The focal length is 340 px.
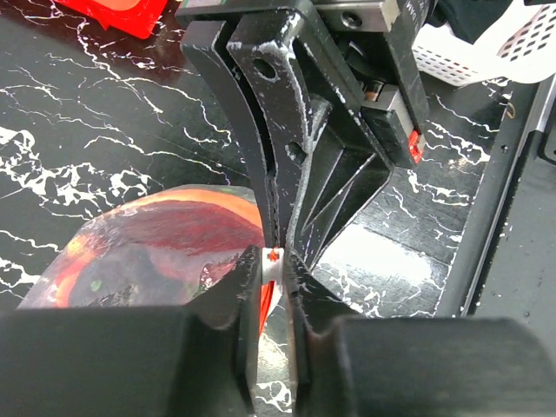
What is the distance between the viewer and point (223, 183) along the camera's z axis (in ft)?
1.239

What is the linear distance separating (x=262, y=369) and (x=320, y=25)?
1.151 ft

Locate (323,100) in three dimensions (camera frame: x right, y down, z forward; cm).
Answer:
(1.5, -3.9, 11.8)

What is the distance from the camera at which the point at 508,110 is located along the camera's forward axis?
0.415m

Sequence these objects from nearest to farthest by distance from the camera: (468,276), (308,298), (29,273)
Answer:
(308,298) < (29,273) < (468,276)

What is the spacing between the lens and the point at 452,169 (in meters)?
0.401

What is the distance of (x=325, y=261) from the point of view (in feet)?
1.246

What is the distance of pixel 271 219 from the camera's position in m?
0.152

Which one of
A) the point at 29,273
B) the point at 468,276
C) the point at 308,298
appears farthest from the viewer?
the point at 468,276

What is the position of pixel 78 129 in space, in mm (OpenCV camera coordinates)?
(-222, -91, 372)

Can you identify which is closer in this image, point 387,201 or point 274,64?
point 274,64

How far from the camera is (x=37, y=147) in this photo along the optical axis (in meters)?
0.367

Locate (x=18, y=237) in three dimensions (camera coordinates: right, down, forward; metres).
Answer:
(-0.278, 0.028, 0.357)

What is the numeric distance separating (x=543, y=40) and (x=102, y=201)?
1.559ft

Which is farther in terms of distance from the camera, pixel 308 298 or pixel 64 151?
pixel 64 151

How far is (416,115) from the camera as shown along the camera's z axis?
0.137 m

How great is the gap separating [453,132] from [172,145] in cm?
33.2

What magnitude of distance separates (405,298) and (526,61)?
27.1 centimetres

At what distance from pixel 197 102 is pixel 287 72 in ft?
1.036

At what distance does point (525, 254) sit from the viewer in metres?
0.396

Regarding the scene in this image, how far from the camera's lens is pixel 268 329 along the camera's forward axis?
369mm

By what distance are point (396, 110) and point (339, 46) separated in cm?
3.2

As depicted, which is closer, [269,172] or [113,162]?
[269,172]
